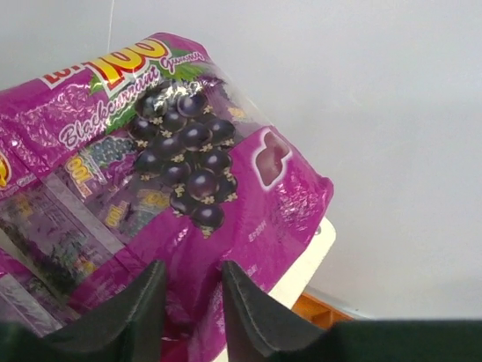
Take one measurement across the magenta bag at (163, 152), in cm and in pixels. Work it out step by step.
Actual span ~ 12.6 cm
Edge pixels: (40, 270), (231, 88)
Apparent span = sqrt((231 - 40)**2 + (270 - 88)**2) = 264 px
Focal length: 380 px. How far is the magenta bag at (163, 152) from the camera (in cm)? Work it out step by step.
Distance from the camera = focal length * actual span / apparent span = 380 * 12.6 / 264 = 18.1 cm
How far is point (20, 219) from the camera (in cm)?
15.6
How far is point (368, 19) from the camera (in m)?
0.303
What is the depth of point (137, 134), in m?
0.176
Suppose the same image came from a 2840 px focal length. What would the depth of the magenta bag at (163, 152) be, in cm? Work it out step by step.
Distance from the camera = focal length * actual span / apparent span = 2840 * 12.6 / 264 = 135.5 cm
